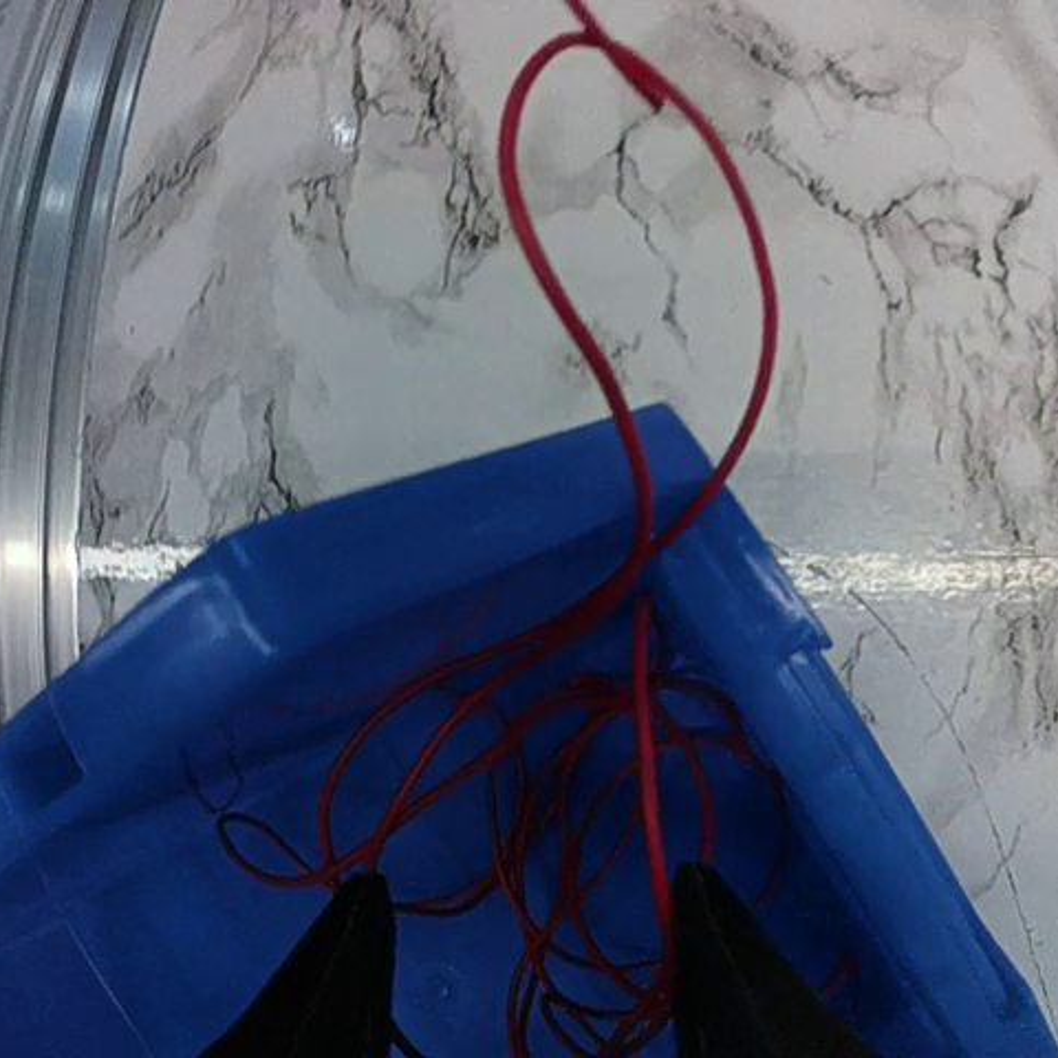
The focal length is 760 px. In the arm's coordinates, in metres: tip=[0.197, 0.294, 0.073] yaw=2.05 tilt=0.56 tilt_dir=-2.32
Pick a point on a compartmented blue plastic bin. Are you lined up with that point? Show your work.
Compartmented blue plastic bin: at (62, 909)
Spot straight below the gripper: (590, 790)
Error right in the picture ~ -0.157 m
Error up in the picture ~ -0.057 m
Picture right, in the arm's axes = (cos(yaw), sin(yaw)) = (cos(2.05), sin(2.05)) = (-0.461, 0.887)
Picture up, in the arm's axes = (-sin(yaw), cos(yaw)) = (-0.887, -0.461)
Move = error right * picture right + error up * picture up = -0.157 * (-0.461, 0.887) + (-0.057) * (-0.887, -0.461) = (0.123, -0.113) m
New position = tip + move = (0.197, 0.294) + (0.123, -0.113) = (0.320, 0.181) m
Length of the move = sqrt(0.123**2 + (-0.113)**2) = 0.167 m
Lined up (within 0.02 m)? 0.167 >= 0.02, so no
